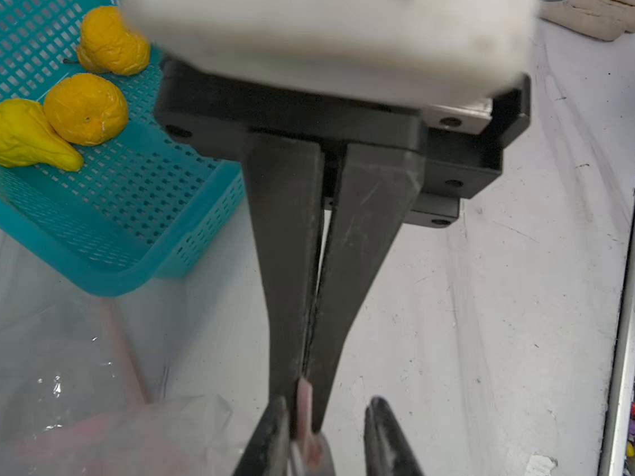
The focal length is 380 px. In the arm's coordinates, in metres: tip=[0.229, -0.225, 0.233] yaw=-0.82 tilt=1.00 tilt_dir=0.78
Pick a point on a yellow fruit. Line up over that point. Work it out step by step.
Yellow fruit: pixel (18, 138)
Where the gripper would land: (352, 432)
Gap right in the image: about -0.306 m
Gap up in the image: about 0.229 m
Image right, in the arm's axes = (cos(yaw), sin(yaw)) = (cos(-0.82), sin(-0.82)) = (0.682, -0.731)
Image up, in the arm's axes = (-sin(yaw), cos(yaw)) = (0.731, 0.682)
Move = gap right * image right + gap up * image up = -0.306 * (0.682, -0.731) + 0.229 * (0.731, 0.682) = (-0.041, 0.380) m
Goal = tip + move = (0.229, -0.225) + (-0.041, 0.380) = (0.188, 0.155) m
Distance to move = sqrt((-0.041)^2 + 0.380^2) = 0.382 m
Lined up to begin with (within 0.02 m)? 0.382 >= 0.02, so no
